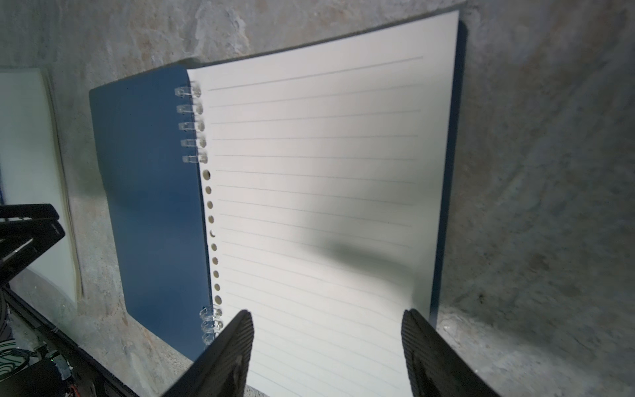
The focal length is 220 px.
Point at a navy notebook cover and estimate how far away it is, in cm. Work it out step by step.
Pixel: (150, 184)
Edge pixels: (137, 75), (166, 342)
Size in the image = sqrt((166 - 137)^2 + (342 - 75)^2) = 269 px
Physical size ≈ 21.9 cm
Distance from the camera = focal length * physical size / size in the image = 220 * 21.9 / 269 = 17.9 cm
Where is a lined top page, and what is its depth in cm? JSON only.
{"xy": [325, 133], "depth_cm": 11.5}
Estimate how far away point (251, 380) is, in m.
0.171
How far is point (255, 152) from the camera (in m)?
0.135
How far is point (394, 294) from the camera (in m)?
0.114
